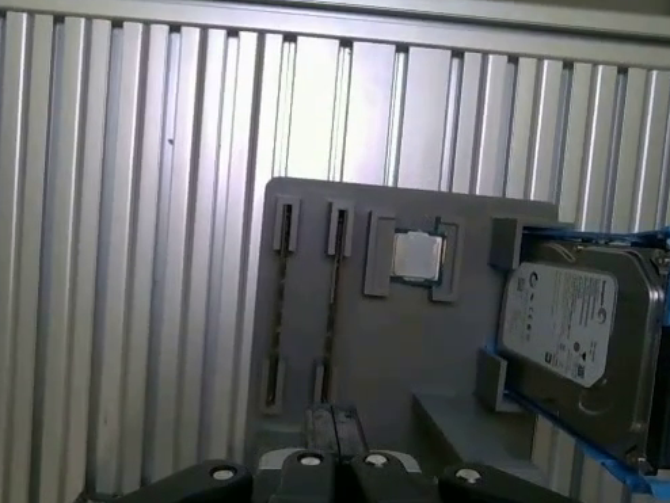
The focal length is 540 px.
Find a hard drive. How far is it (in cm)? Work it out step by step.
Position in the image: (600, 362)
Endpoints: (580, 437), (611, 243)
Apparent size = sqrt((611 - 580)^2 + (437 - 243)^2) = 196 px
True size ≈ 10.0 cm
Depth = focal length * true size / apparent size = 540 * 10.0 / 196 = 27.6 cm
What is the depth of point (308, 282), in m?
0.37
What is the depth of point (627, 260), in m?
0.25
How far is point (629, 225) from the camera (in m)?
0.39
